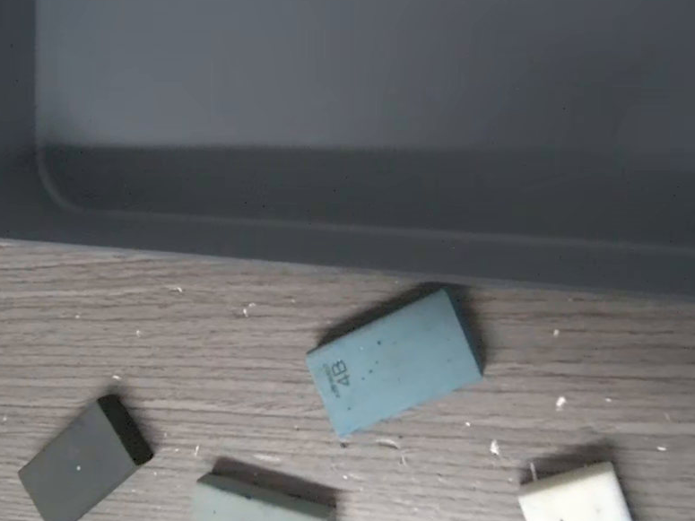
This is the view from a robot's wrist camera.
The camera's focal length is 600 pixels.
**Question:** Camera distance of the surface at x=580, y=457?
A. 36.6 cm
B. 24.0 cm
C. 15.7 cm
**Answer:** C.

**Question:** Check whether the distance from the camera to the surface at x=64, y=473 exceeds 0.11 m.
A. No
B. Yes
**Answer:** B.

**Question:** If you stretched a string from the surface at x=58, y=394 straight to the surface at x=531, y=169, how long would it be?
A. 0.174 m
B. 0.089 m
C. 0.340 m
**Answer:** A.

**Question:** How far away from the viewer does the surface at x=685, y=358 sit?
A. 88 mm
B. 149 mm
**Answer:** B.

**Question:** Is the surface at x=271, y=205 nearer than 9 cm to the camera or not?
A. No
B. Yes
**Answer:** A.

